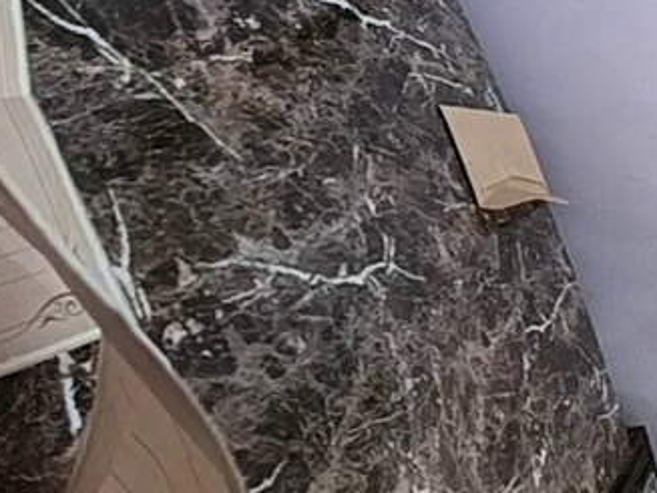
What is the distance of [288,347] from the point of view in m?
0.41

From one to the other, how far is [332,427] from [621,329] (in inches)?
23.46

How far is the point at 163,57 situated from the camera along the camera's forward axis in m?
0.41

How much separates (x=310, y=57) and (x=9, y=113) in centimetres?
28.6

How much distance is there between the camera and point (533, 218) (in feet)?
2.55

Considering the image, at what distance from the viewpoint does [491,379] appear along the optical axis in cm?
58.2

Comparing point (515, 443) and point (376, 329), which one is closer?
point (376, 329)

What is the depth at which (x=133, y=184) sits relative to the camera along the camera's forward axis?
360mm

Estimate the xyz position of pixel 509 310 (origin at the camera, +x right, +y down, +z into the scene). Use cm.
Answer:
(17.4, 6.4, 65.1)

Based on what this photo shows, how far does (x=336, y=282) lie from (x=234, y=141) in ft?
0.38

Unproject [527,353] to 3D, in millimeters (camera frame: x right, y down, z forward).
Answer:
(195, 106, 654)

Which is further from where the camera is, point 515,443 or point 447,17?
point 447,17

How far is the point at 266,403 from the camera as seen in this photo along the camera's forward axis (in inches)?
15.08

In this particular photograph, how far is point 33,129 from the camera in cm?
31.0

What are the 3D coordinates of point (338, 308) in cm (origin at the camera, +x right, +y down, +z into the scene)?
(0.7, 4.1, 45.8)

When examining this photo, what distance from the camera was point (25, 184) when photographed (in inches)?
11.59

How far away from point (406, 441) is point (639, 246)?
0.53 meters

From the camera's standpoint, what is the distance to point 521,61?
898 millimetres

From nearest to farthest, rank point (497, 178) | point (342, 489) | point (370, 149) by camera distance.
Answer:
1. point (342, 489)
2. point (370, 149)
3. point (497, 178)

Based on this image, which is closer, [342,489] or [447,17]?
[342,489]

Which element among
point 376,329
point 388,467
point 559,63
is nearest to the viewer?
point 388,467

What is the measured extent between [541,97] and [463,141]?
26.9cm

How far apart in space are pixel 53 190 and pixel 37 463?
128mm
